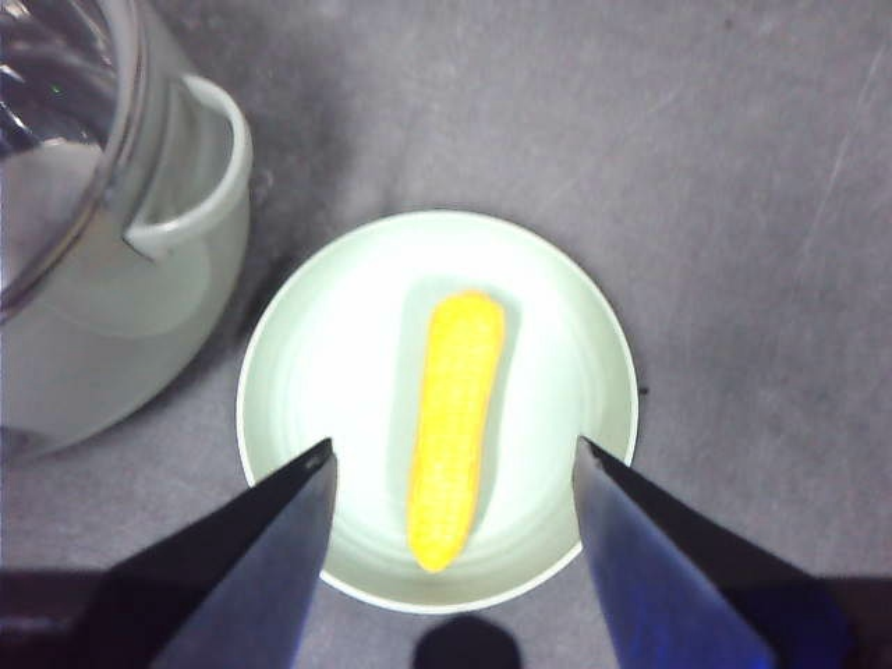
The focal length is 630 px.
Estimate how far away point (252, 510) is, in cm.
9.6
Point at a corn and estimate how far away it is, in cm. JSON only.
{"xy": [453, 418], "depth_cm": 29.9}
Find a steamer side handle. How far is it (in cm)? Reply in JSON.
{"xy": [241, 151], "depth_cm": 24.5}
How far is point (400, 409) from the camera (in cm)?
33.7
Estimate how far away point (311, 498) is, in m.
0.109
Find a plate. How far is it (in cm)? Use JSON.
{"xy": [307, 377], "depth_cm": 33.9}
